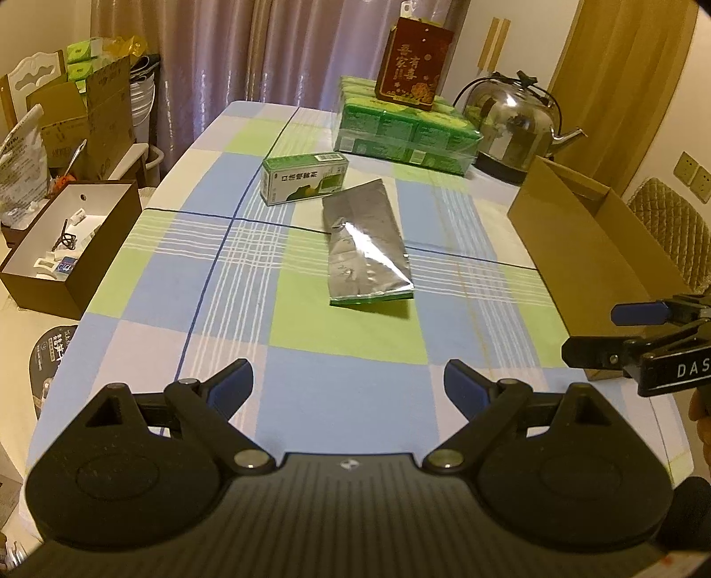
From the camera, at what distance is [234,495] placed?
0.158ft

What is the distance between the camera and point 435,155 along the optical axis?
548 millimetres

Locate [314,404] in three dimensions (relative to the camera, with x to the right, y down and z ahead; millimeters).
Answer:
(-27, 93, 242)

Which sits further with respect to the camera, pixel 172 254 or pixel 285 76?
pixel 285 76

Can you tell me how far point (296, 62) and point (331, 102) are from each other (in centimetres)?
26.0

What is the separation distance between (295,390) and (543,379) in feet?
0.830

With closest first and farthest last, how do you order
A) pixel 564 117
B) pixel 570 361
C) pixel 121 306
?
pixel 570 361 → pixel 121 306 → pixel 564 117

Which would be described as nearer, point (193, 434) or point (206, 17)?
point (193, 434)

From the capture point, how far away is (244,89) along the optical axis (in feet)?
4.058

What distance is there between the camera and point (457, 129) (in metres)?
0.513

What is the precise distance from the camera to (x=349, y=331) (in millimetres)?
298

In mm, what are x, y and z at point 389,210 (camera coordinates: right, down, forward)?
(44, -82, 362)

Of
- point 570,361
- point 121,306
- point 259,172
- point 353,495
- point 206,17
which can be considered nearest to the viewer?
point 353,495

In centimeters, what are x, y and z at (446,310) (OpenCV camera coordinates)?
(10.2, 2.8, 34.1)

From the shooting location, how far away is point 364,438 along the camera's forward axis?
0.755 ft

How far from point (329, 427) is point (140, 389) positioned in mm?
151

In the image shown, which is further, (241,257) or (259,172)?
(259,172)

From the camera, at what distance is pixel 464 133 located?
514 millimetres

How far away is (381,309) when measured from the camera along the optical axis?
1.066ft

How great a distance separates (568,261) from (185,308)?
17.58 inches

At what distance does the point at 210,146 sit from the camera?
48.0 centimetres

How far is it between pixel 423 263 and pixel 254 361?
0.226 m

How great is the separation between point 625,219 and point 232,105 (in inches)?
32.32
